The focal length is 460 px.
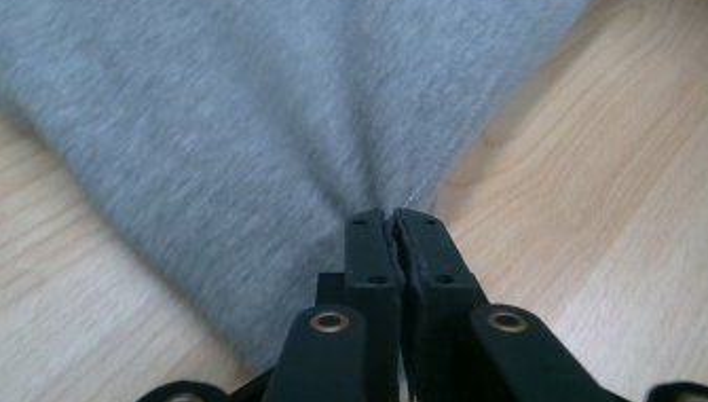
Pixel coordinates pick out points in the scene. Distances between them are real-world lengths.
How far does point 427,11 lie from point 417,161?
0.184 feet

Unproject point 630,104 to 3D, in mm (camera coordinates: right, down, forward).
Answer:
(95, -33, 159)

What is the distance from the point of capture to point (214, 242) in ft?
0.32

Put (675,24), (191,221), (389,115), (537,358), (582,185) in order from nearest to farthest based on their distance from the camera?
(537,358) < (191,221) < (389,115) < (582,185) < (675,24)

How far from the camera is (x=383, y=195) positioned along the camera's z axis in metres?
0.10

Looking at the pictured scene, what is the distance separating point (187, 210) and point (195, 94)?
0.04 meters

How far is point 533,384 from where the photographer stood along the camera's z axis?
0.182ft

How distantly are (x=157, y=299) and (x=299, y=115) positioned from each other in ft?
0.18

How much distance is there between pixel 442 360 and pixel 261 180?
0.06 metres

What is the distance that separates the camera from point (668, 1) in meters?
0.19

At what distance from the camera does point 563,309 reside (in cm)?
12.0

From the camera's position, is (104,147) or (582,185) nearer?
(104,147)

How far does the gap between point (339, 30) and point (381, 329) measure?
0.308 ft

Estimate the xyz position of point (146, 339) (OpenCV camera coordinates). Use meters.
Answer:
(-0.047, 0.031, 0.102)

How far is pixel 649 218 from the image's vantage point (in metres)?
0.14

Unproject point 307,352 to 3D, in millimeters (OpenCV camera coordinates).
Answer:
(-6, 21, 62)

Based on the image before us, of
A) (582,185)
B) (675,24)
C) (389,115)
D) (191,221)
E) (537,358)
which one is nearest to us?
(537,358)

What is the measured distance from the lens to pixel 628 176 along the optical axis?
144 mm

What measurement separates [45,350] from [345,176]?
77mm

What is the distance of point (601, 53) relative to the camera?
0.17 meters

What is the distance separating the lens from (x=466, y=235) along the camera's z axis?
0.413 feet

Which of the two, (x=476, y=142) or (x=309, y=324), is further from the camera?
(x=476, y=142)

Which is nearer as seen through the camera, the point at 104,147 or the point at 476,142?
the point at 104,147
